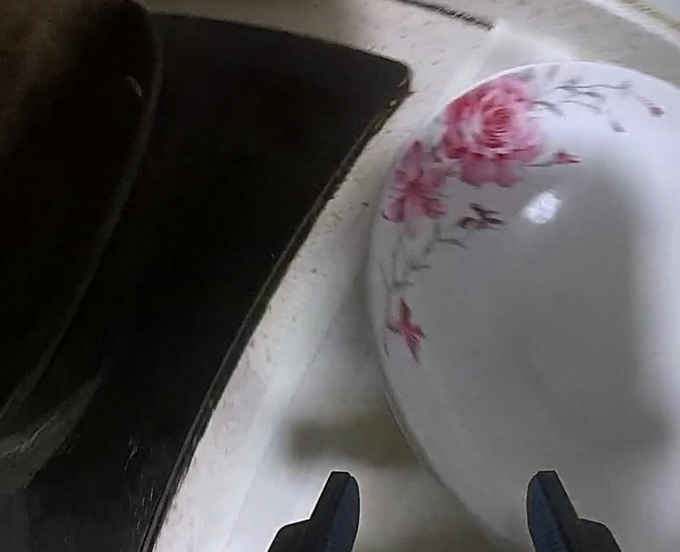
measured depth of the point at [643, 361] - 15 centimeters
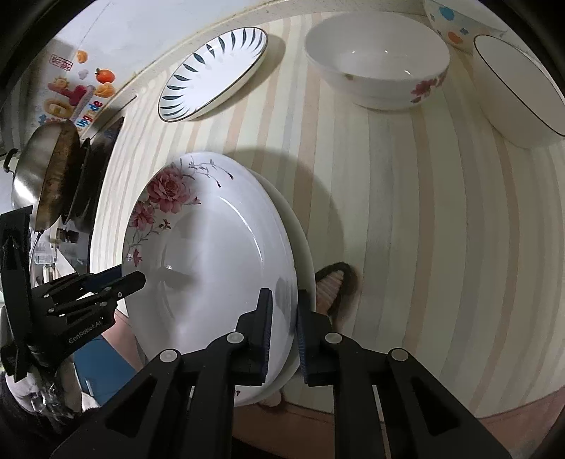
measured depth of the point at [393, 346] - 12 centimeters
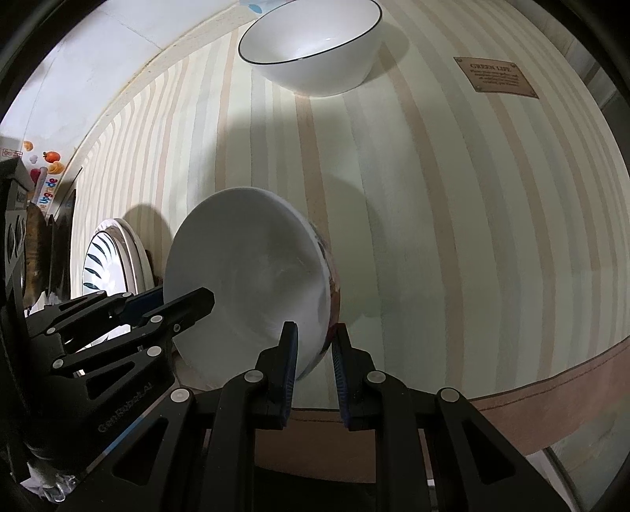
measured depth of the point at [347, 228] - 15 centimeters
